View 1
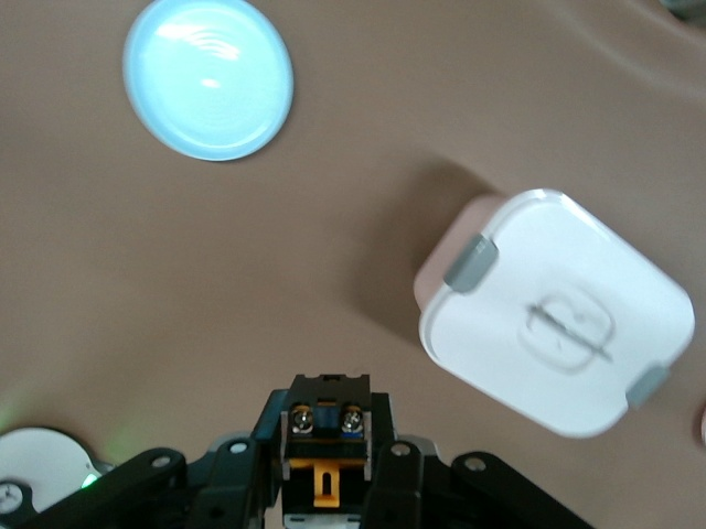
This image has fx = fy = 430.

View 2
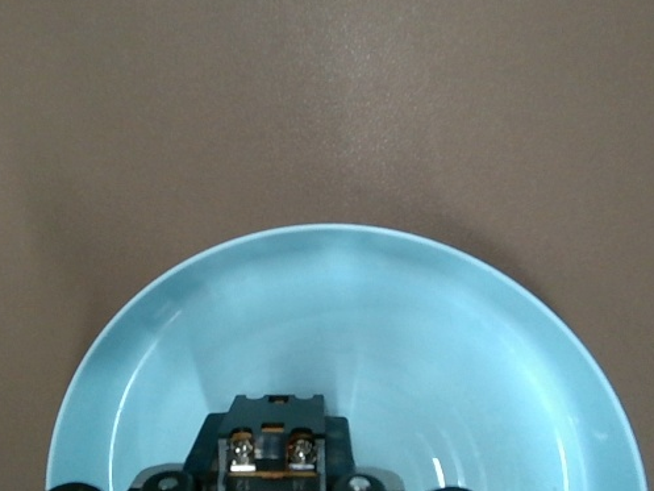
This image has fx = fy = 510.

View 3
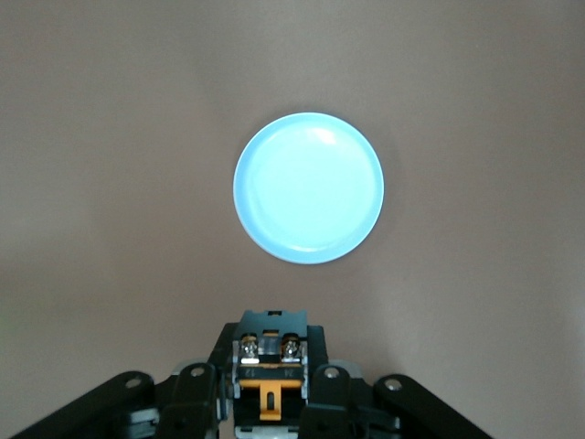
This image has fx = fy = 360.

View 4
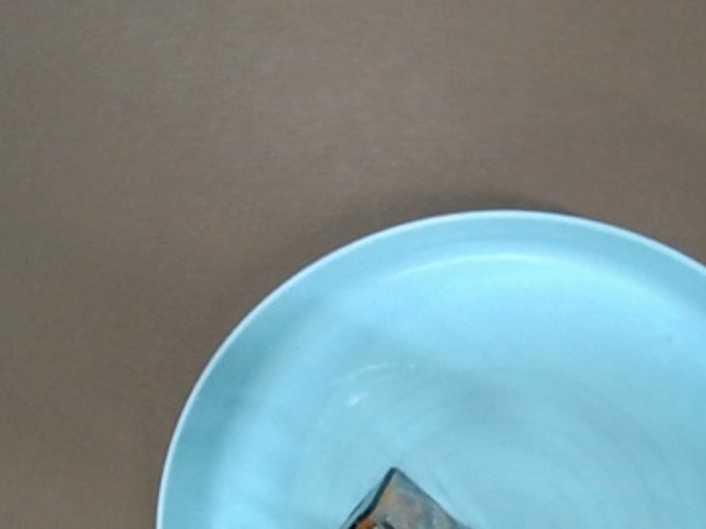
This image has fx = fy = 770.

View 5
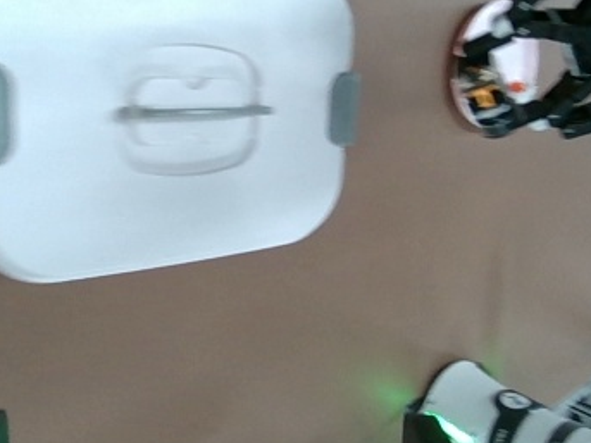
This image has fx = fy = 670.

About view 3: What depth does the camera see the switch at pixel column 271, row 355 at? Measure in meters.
0.139

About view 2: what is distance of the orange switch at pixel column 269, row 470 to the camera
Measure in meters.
0.134

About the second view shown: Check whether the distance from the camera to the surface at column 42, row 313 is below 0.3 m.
yes

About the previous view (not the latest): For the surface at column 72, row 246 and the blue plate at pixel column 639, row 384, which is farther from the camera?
surface at column 72, row 246

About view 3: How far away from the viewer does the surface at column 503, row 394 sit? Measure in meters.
0.475

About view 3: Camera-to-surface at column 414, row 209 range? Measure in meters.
0.450

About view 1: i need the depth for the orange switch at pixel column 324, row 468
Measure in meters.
0.134

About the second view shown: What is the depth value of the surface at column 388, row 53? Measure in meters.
0.167

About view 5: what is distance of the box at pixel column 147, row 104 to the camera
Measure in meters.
0.471

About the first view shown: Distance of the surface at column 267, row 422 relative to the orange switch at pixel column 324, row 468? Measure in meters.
0.023

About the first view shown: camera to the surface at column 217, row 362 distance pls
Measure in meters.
0.638

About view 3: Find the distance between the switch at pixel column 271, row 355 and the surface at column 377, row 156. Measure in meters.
0.353

